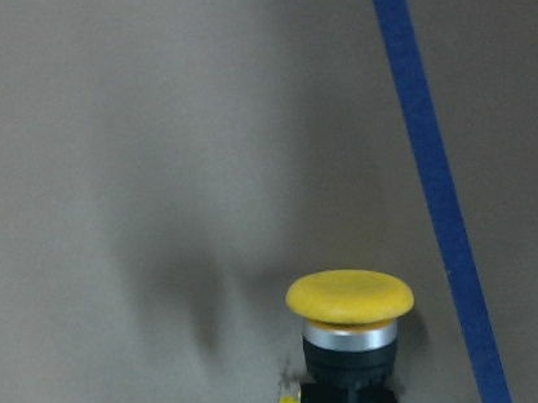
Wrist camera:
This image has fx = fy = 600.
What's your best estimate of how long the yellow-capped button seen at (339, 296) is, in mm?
It comes to about 36 mm.
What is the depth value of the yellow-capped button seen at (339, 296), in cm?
It's 16.6 cm away.
